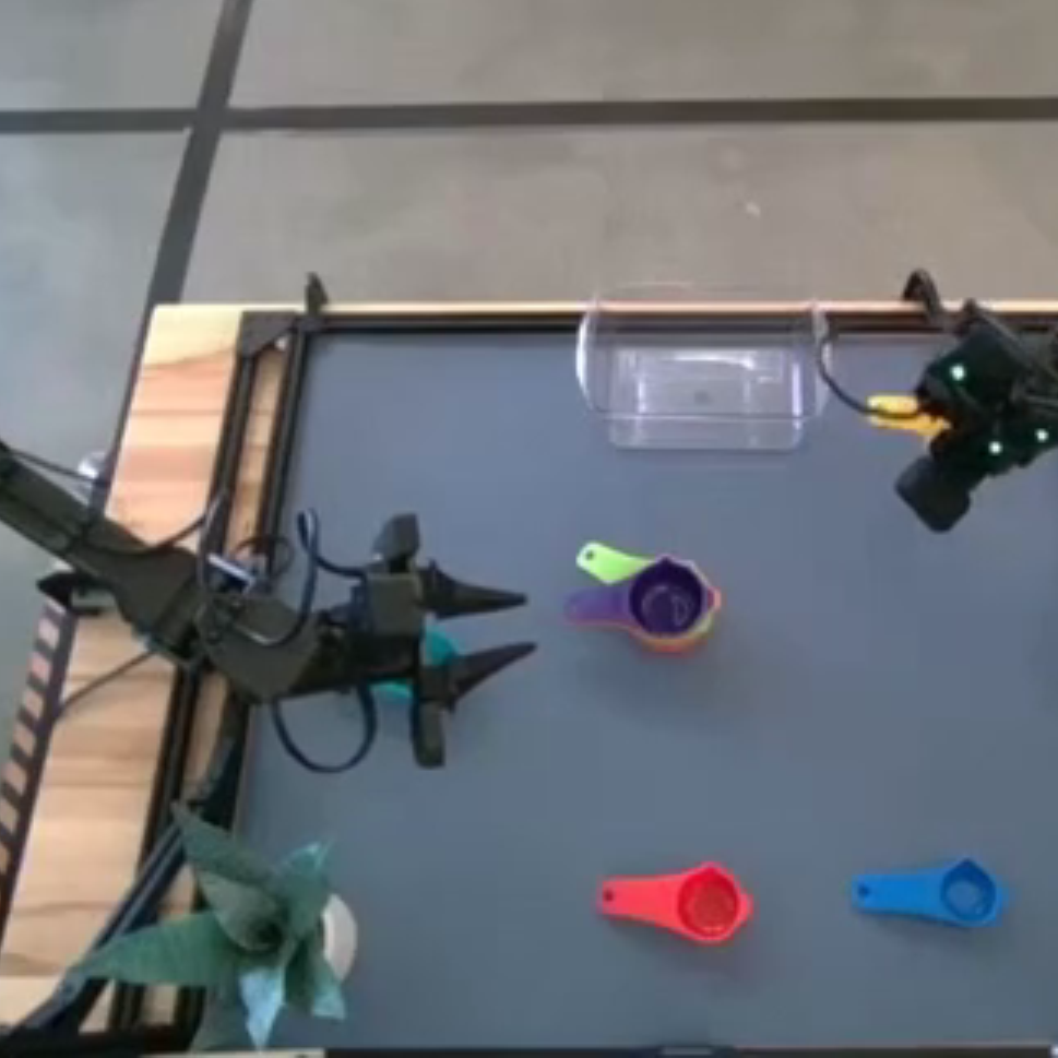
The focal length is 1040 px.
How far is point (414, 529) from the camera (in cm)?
78.4
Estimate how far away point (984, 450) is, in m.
0.89
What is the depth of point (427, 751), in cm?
70.9
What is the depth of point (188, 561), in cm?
73.1
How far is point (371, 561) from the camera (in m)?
0.72
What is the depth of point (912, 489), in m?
0.89
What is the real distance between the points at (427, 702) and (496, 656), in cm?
6.5
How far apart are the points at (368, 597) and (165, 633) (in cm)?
14.4
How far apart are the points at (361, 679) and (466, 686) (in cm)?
7.8
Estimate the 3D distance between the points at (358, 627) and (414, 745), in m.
0.09
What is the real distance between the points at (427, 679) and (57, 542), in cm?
26.8
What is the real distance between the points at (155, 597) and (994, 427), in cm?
65.4
